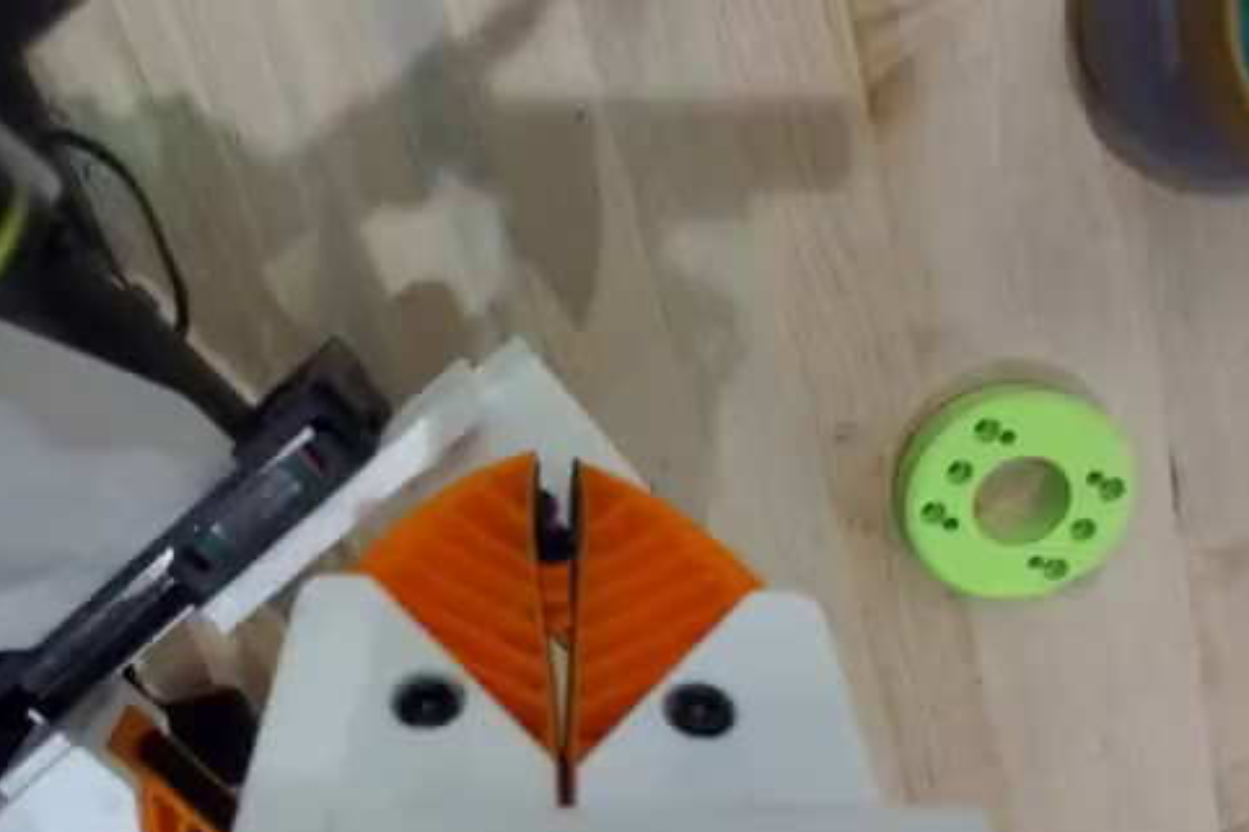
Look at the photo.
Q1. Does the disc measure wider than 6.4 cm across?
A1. Yes

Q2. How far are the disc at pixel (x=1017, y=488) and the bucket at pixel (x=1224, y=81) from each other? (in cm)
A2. 17.7 cm

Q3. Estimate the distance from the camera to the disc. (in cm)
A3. 39.0 cm

